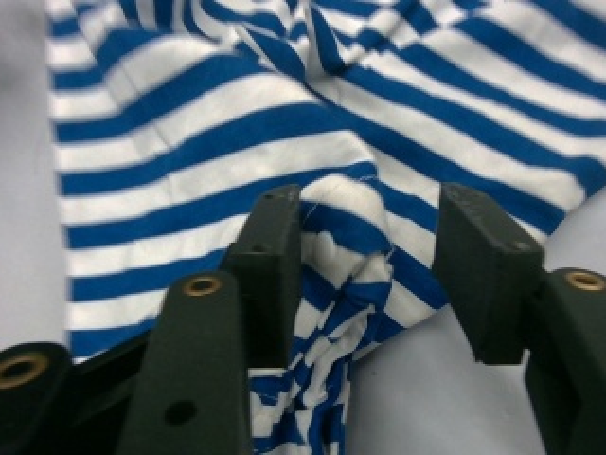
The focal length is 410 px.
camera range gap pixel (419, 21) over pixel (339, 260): 0.062 m
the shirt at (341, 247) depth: 0.105 m
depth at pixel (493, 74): 0.145 m
